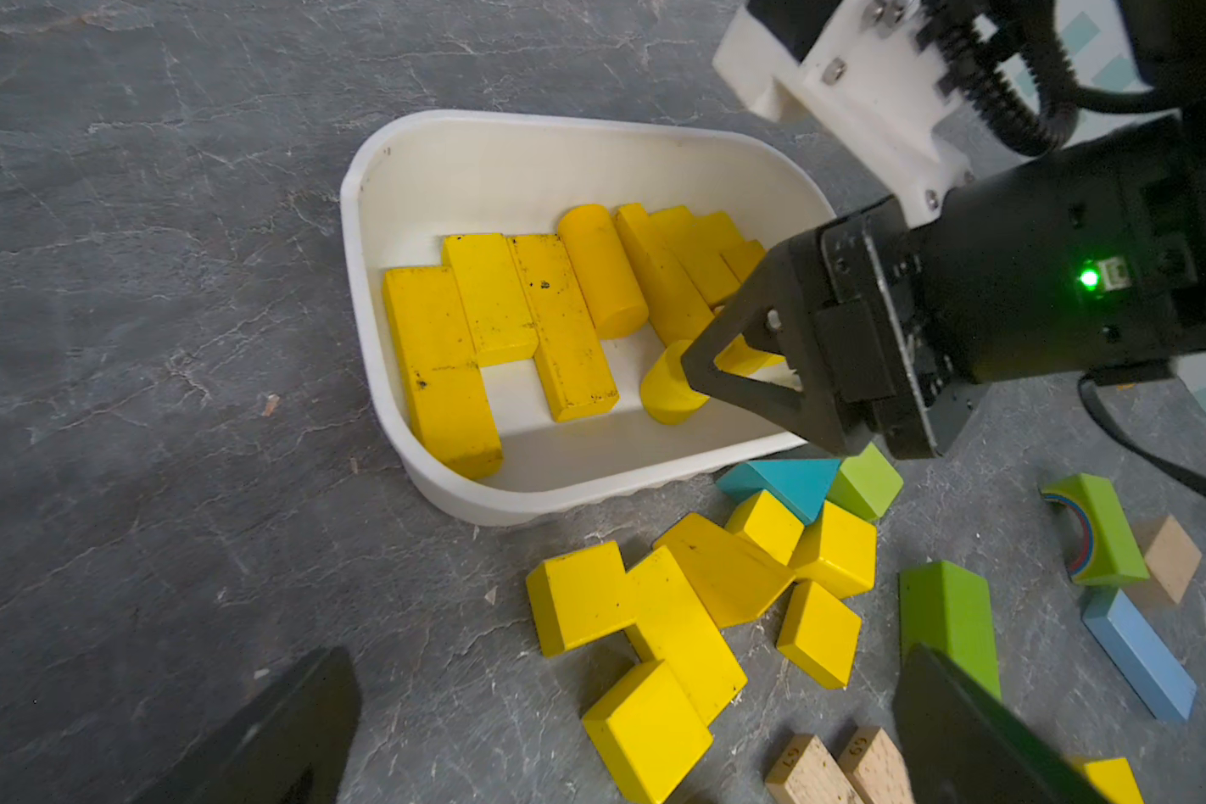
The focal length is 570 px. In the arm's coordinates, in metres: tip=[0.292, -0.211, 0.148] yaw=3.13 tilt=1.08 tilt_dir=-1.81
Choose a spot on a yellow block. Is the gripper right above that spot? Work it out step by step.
Yellow block: at (646, 728)
Going straight down, the gripper lands at: (477, 718)
Gap right in the image ~ 0.053 m
Gap up in the image ~ -0.003 m
Image right, in the arm's axes = (cos(yaw), sin(yaw)) = (cos(3.13), sin(3.13)) = (-1.000, 0.012)
Image up, in the arm's axes = (-sin(yaw), cos(yaw)) = (-0.012, -1.000)
Move = gap right * image right + gap up * image up = 0.053 * (-1.000, 0.012) + (-0.003) * (-0.012, -1.000) = (-0.053, 0.004) m
Target = tip + move = (0.292, -0.211) + (-0.053, 0.004) = (0.239, -0.207) m
Distance to move = sqrt((-0.053)**2 + 0.004**2) = 0.053 m
Lined up (within 0.02 m)? 0.053 >= 0.02, so no
